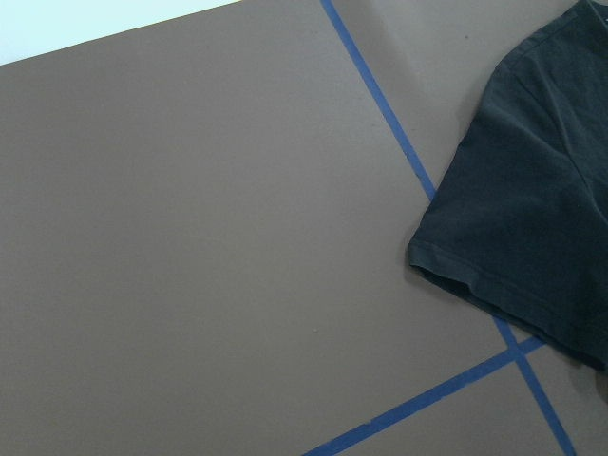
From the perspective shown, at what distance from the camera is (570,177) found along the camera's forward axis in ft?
1.32

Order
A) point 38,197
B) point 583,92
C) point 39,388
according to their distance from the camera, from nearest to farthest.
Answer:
point 39,388, point 38,197, point 583,92

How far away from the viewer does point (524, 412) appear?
0.34 metres

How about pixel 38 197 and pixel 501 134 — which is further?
pixel 501 134

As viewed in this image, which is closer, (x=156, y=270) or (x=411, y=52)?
(x=156, y=270)

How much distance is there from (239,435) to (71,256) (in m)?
0.19

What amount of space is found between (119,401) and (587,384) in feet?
1.19

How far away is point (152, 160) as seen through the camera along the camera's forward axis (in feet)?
1.24

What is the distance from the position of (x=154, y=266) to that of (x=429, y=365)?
23.0 cm

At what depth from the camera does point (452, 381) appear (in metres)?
0.34

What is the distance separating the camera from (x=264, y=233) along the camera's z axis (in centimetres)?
36.6

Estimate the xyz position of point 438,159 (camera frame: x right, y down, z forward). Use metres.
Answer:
(0.123, -0.065, 0.405)

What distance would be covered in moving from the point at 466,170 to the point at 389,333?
6.56 inches

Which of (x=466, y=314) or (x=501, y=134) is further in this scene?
(x=501, y=134)

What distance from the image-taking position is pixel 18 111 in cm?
37.7

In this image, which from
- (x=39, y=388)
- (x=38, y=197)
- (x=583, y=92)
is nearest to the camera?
(x=39, y=388)

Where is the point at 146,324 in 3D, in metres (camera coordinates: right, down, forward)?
(-0.119, 0.071, 0.334)

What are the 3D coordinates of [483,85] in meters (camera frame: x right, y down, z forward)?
(0.176, -0.143, 0.435)

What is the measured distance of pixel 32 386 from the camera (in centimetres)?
31.4

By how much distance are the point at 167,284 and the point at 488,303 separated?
26.1cm

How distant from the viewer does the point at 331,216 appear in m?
0.38

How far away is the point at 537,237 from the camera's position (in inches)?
15.25

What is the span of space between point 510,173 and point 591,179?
8.3 cm
